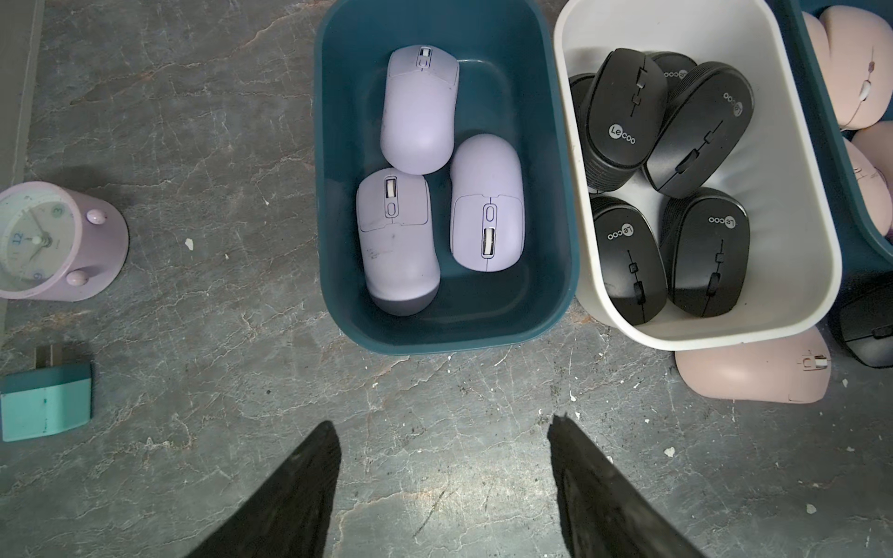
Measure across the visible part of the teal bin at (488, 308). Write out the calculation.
True size ≈ 16.5 cm
Edges: (317, 179), (569, 169)
Size in pixels = √((569 - 317)² + (179 - 169)²) = 252 px
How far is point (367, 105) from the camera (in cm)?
27.5
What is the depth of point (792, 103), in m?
0.214
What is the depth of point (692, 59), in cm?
26.5
